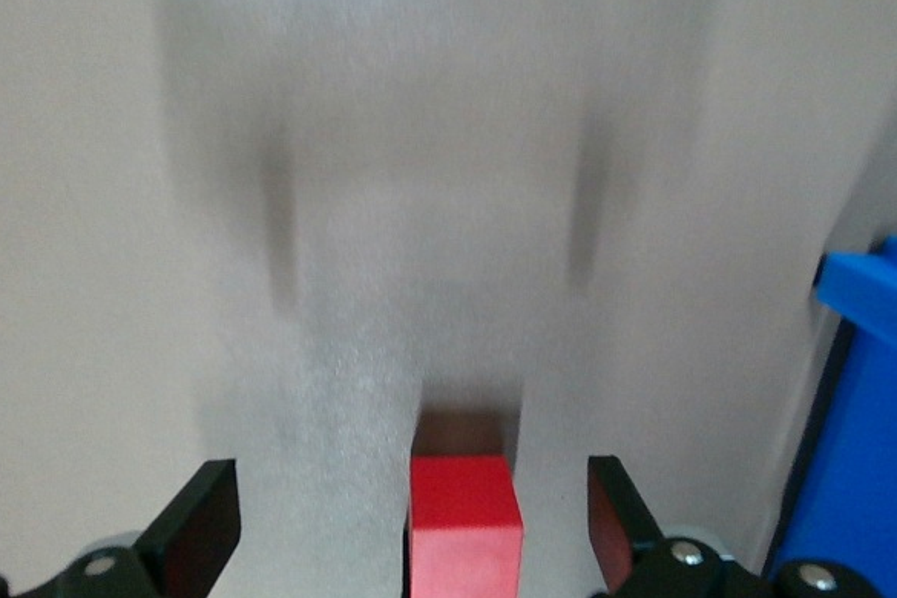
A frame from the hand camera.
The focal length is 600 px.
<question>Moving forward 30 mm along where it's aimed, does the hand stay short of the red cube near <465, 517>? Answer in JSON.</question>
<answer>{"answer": false}</answer>
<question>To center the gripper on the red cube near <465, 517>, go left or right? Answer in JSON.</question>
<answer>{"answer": "right"}</answer>
